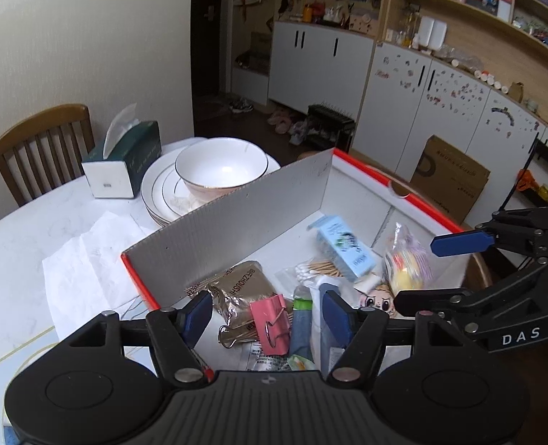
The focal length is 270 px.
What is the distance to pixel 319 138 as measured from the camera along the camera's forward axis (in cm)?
211.3

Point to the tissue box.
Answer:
[122, 161]

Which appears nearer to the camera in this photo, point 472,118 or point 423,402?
point 423,402

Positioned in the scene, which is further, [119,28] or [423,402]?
[119,28]

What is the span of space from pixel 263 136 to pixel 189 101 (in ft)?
3.661

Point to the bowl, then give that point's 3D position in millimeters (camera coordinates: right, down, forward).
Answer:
(222, 168), at (-69, -73, 356)

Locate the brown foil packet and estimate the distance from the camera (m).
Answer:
[244,292], 0.245 m

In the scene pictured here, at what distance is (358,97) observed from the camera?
1.741 m

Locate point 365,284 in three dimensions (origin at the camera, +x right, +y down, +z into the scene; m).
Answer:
(0.098, 0.065, 0.270)

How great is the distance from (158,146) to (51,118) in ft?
2.227

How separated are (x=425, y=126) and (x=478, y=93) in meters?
0.450

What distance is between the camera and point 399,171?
1.758 m

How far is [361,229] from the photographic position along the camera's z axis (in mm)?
361

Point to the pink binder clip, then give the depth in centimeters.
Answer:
(273, 323), 21.9 centimeters

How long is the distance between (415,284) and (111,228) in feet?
1.295

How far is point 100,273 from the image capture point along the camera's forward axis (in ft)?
0.923

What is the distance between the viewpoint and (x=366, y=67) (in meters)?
1.582

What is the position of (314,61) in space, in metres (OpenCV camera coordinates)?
(0.325, -1.292, 1.859)

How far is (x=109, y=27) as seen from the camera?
26.34 inches

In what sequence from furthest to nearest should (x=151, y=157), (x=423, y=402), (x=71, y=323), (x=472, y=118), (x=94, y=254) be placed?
(x=472, y=118), (x=151, y=157), (x=94, y=254), (x=71, y=323), (x=423, y=402)

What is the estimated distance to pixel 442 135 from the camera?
54.80 inches

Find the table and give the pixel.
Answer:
(16, 244)
